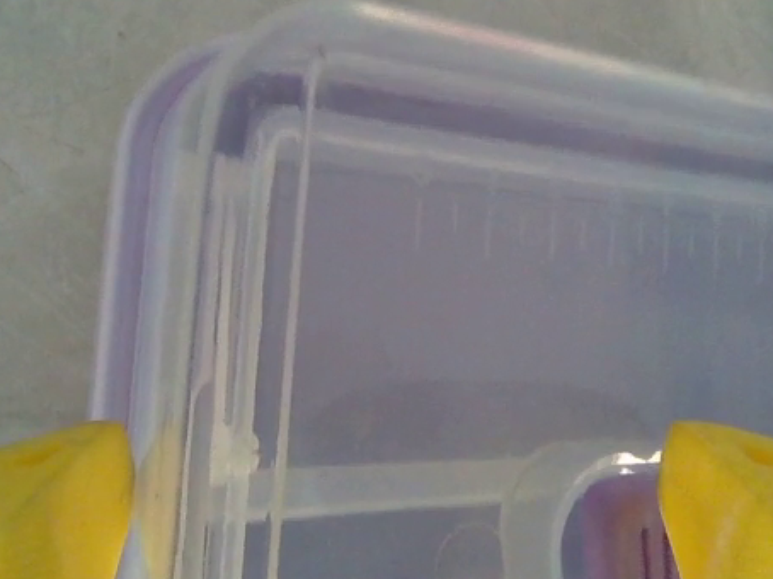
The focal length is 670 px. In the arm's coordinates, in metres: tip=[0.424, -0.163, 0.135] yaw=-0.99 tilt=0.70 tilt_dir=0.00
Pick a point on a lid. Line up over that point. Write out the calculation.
Lid: at (431, 264)
Spot straight below the gripper: (232, 372)
Error right in the picture ≈ 0.064 m
Error up in the picture ≈ 0.031 m
Picture right, in the arm's axes = (cos(yaw), sin(yaw)) = (cos(-0.99), sin(-0.99)) = (0.549, -0.836)
Picture up, in the arm's axes = (-sin(yaw), cos(yaw)) = (0.836, 0.549)
Move = error right * picture right + error up * picture up = 0.064 * (0.549, -0.836) + 0.031 * (0.836, 0.549) = (0.061, -0.036) m
Goal = tip + move = (0.424, -0.163) + (0.061, -0.036) = (0.485, -0.199) m
Distance to move = sqrt(0.061^2 + (-0.036)^2) = 0.071 m
Already lined up (within 0.02 m)? 0.071 >= 0.02, so no
